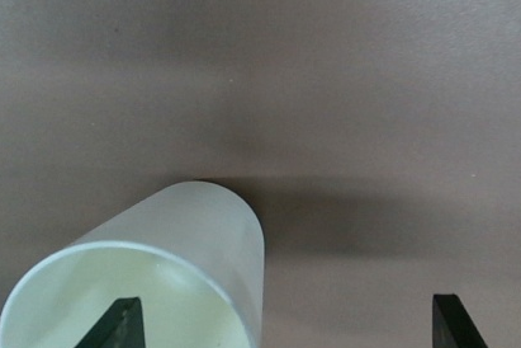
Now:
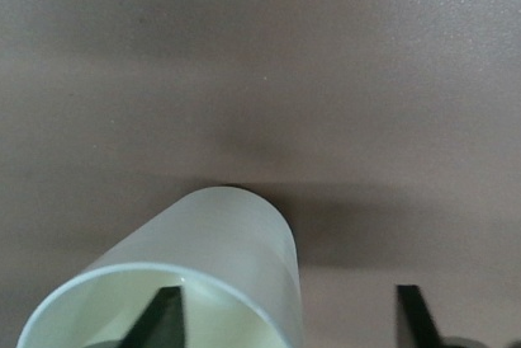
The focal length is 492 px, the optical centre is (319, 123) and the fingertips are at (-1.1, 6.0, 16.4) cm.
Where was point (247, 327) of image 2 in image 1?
[216, 309]
